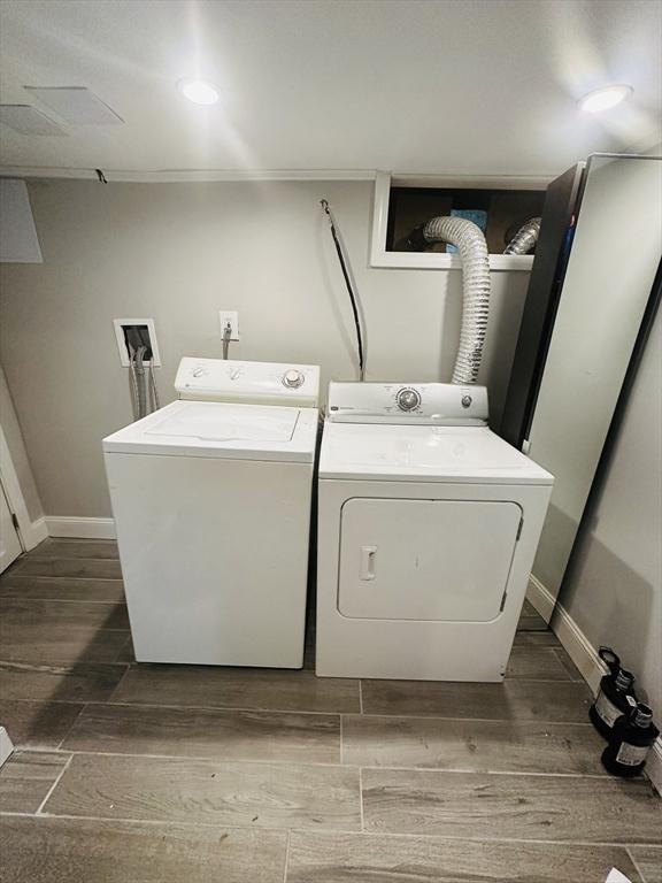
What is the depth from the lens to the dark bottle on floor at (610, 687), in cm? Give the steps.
Edge pixels: (616, 654), (603, 738)
True span across the view ~ 27.8 cm
Span in pixels = sqrt((616 - 603)**2 + (738 - 654)**2) = 85 px
Focal length ~ 350 px
Depth = focal length * true span / span in pixels = 350 * 27.8 / 85 = 114.5 cm
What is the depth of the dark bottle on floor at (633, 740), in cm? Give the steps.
Edge pixels: (646, 704), (617, 776)
True span across the view ~ 23.3 cm
Span in pixels = sqrt((646 - 617)**2 + (776 - 704)**2) = 78 px
Depth = focal length * true span / span in pixels = 350 * 23.3 / 78 = 104.6 cm
